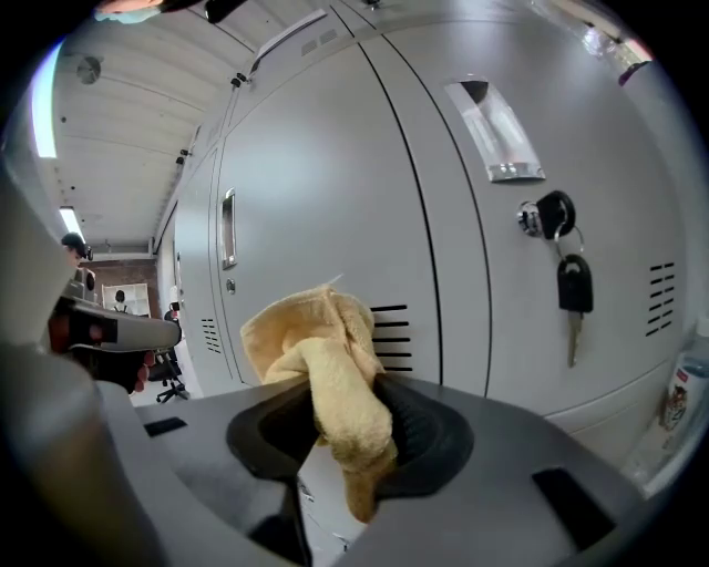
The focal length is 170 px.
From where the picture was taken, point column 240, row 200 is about 167 millimeters away.
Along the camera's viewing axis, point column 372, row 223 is 107 millimeters out.
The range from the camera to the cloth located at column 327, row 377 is 78 millimeters.
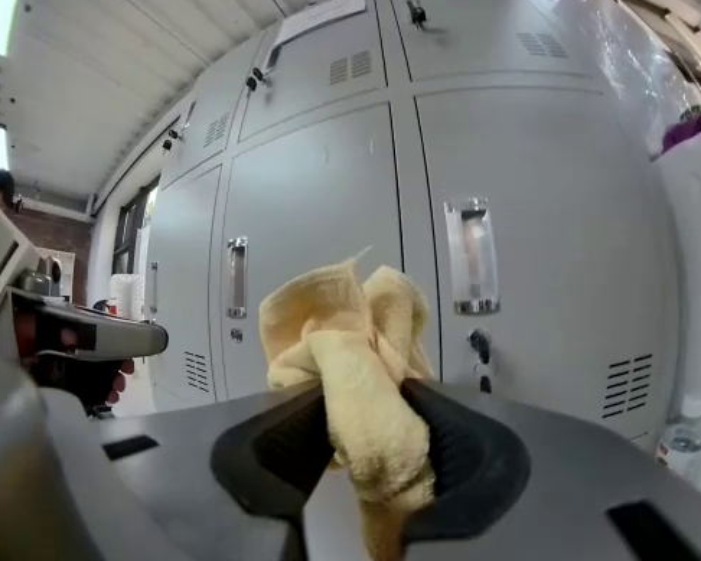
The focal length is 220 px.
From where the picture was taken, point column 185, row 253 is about 345 millimeters away.
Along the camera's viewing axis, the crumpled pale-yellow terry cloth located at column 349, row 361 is 87 millimeters out.
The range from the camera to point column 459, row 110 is 183 millimeters.
